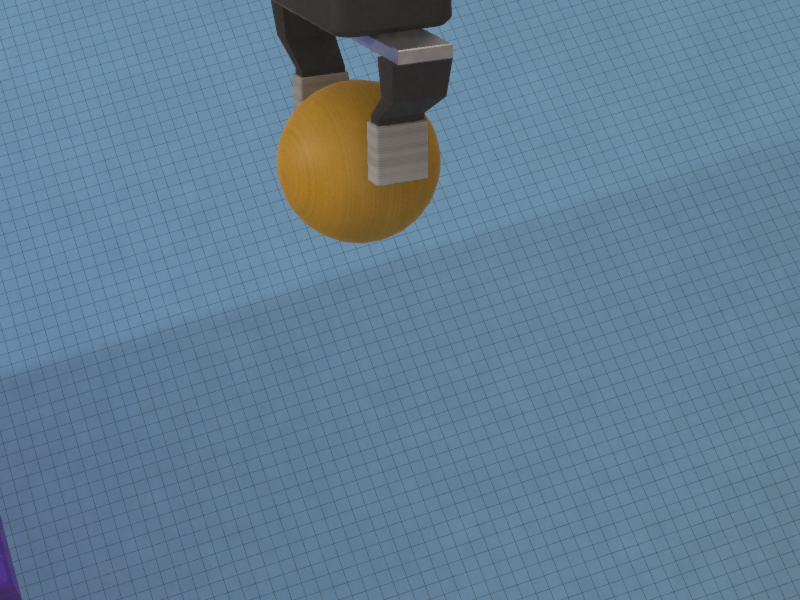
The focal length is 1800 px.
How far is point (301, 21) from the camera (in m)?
0.78
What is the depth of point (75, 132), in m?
1.81
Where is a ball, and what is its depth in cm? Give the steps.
Pixel: (340, 168)
Edge pixels: (290, 116), (424, 209)
Size in the image = √((424 - 290)² + (209 - 116)²) = 163 px
True size ≈ 6.8 cm
Depth = focal length × true size / size in the image = 1800 × 6.8 / 163 = 75.1 cm
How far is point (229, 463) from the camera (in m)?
1.64
